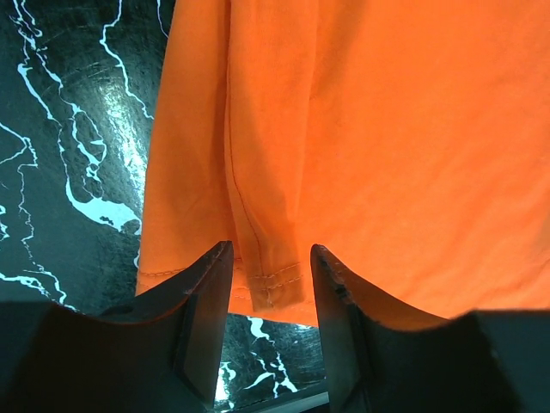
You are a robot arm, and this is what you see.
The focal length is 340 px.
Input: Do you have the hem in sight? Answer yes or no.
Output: yes
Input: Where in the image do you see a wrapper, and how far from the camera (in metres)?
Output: no wrapper in this image
